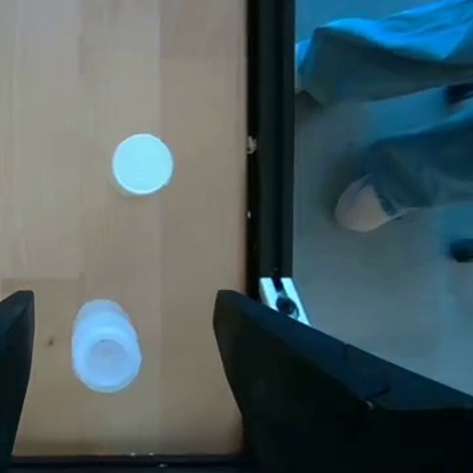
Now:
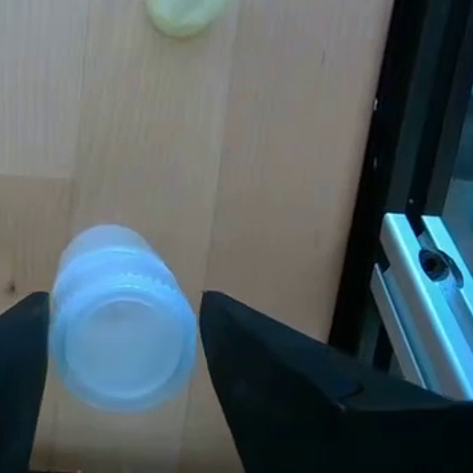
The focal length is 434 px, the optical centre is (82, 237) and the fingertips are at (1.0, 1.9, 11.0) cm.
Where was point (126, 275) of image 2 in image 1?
[107, 331]
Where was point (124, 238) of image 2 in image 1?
[108, 307]
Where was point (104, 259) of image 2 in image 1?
[97, 319]
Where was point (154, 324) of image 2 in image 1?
[122, 353]
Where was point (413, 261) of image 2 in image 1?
[273, 304]
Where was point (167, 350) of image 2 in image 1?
[127, 365]
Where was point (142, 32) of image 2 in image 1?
[110, 197]
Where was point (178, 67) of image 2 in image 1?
[131, 213]
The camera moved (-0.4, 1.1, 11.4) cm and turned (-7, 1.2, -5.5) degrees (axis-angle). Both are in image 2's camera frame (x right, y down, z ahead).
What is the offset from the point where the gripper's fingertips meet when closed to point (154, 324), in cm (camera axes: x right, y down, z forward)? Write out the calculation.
Match in image 1: (122, 353)
Lens distortion: small
Without the rotation = (122, 353) rotated by (7, -1.2, 5.5) degrees = (103, 300)
Disparity in x = 103 − 154 = -51 px
Pixels from centre = 103 − 82 = 21 px
Depth = (focal length × move right − pixels from centre × move ahead) ÷ disparity = (434 × (-0.4) − 21 × 11.4) ÷ (-51) = (-173.6 − 239.4) ÷ (-51) = -413 ÷ (-51) = 8.1 cm
Right of the camera = (x − centre x) × depth ÷ focal length = (154 − 82) × 8.1 ÷ 434 = 1.3 cm
Down from the camera = (y − centre y) × depth ÷ focal length = (324 − 237) × 8.1 ÷ 434 = 1.6 cm
Offset = (right, down, depth) − fingertips = (1.3, 1.6, 8.1) − (1.0, 1.9, 11.0) = (0.3, -0.3, -2.9) cm
Is that point where the fingertips would close? maybe
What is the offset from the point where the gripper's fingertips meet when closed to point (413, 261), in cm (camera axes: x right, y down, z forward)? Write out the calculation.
Match in image 1: (273, 304)
Lens distortion: small
Without the rotation = (273, 304) rotated by (7, -1.2, 5.5) degrees = (255, 267)
Disparity in x = 255 − 413 = -158 px
Pixels from centre = 255 − 82 = 173 px
Depth = (focal length × move right − pixels from centre × move ahead) ÷ disparity = (434 × (-0.4) − 173 × 11.4) ÷ (-158) = (-173.6 − 1972.2) ÷ (-158) = -2145.8 ÷ (-158) = 13.6 cm
Right of the camera = (x − centre x) × depth ÷ focal length = (413 − 82) × 13.6 ÷ 434 = 10.4 cm
Down from the camera = (y − centre y) × depth ÷ focal length = (261 − 237) × 13.6 ÷ 434 = 0.8 cm
Offset = (right, down, depth) − fingertips = (10.4, 0.8, 13.6) − (1.0, 1.9, 11.0) = (9.4, -1.1, 2.6) cm
Is that point where the fingertips would close? no
